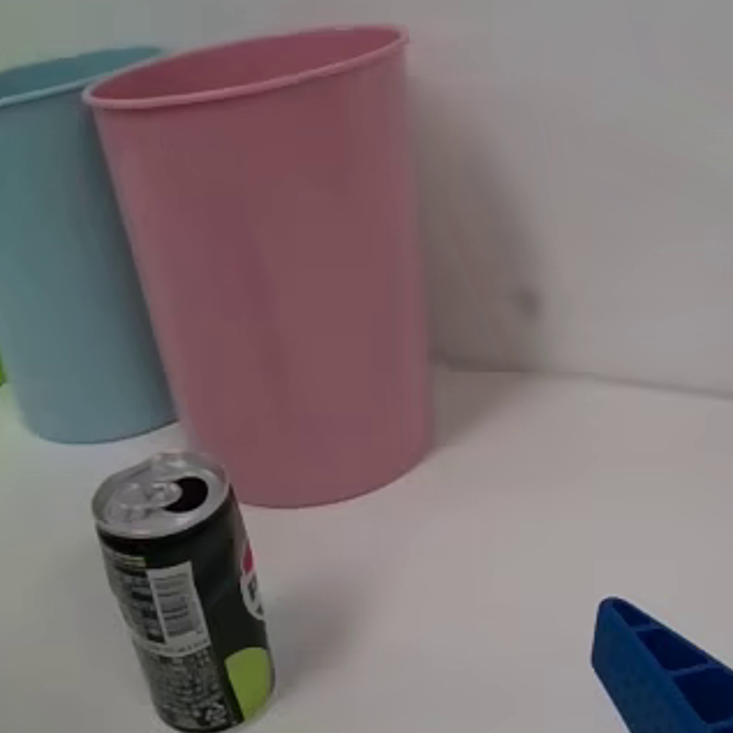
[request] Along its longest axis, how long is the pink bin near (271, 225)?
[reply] I'd put the pink bin near (271, 225) at 0.264 meters.
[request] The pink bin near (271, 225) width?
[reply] Maybe 0.138 meters.
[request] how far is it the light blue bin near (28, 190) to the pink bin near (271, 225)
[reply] Close to 0.168 meters.
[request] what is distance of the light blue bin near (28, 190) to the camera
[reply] About 0.509 meters from the camera.
